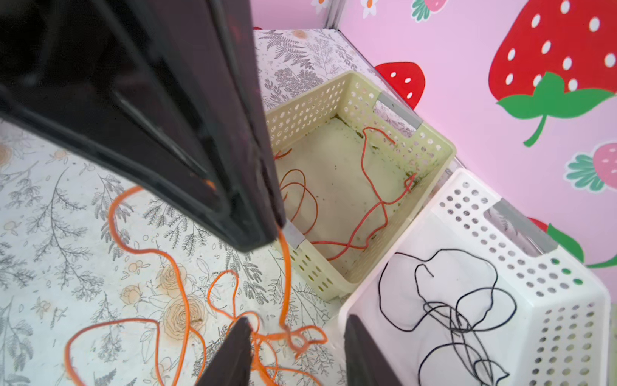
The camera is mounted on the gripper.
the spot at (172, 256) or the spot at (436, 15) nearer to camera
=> The spot at (172, 256)
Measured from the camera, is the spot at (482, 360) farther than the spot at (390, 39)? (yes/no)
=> No
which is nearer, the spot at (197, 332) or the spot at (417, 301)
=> The spot at (197, 332)
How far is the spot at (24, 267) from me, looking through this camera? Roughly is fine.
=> Around 24 centimeters
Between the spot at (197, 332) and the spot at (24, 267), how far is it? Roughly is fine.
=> Around 18 centimeters
